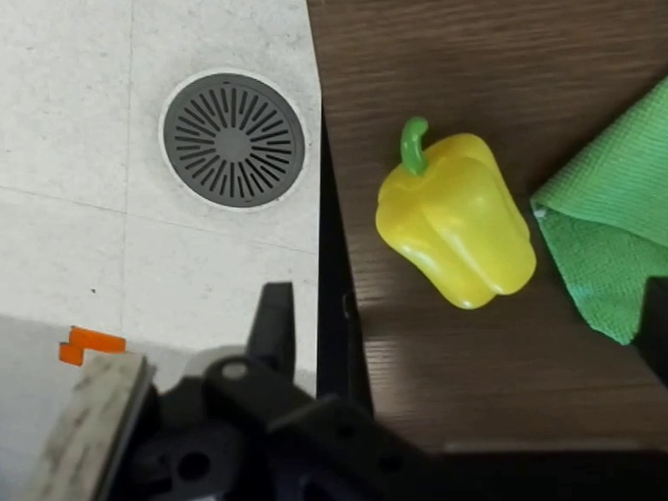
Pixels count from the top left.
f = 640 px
In the real scene, the point at <156, 69> and the point at <449, 223> are separated by 894 millimeters, point to point.
From the lens, the point at <156, 69> is about 1003 millimeters away.
The range from the camera to the point at <449, 223> is 211 millimeters.
Between the point at <330, 44> and the point at <504, 434>, the object deeper in the scene is the point at <504, 434>.
In this image, the depth of the point at <460, 353> is roughly 291 millimeters.
In camera coordinates, the point at <428, 31> has a depth of 221 millimeters.
